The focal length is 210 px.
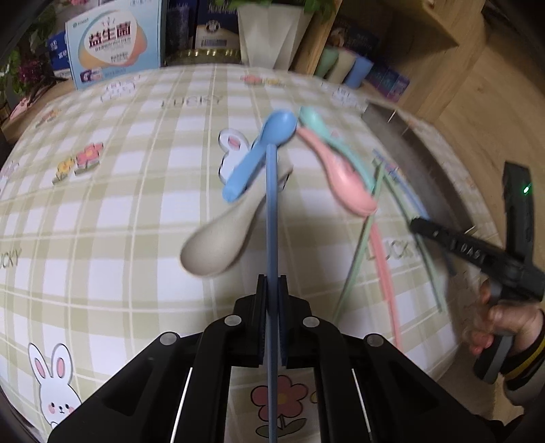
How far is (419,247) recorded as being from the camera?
0.693ft

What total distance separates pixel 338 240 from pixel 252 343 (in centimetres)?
14.0

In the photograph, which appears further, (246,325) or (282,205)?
(282,205)

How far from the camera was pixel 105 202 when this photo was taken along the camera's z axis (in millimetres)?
152

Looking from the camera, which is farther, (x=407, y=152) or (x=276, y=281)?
(x=407, y=152)

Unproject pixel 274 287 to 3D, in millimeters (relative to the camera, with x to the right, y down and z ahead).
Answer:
(2, 36, 122)

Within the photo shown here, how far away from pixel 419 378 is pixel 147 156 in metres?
0.262

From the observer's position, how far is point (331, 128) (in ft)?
0.929

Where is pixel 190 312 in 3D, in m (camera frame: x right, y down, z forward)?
(-0.057, 0.061, 0.131)

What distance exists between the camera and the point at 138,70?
0.332m

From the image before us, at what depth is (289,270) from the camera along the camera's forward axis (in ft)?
0.538

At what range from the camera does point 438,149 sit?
416 millimetres

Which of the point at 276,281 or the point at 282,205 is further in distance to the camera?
the point at 282,205

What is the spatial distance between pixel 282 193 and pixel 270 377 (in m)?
0.157

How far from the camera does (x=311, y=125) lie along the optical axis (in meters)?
0.251

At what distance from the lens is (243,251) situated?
16.3 centimetres

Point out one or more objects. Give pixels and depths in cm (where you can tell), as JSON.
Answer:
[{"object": "pink spoon", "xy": [344, 177], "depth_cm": 21.2}, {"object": "blue spoon", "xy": [262, 150]}, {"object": "mint spoon", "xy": [317, 124], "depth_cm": 25.4}, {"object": "blue chopstick", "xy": [271, 218]}, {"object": "beige spoon", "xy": [218, 239], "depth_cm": 14.8}]

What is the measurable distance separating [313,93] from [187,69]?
0.260m
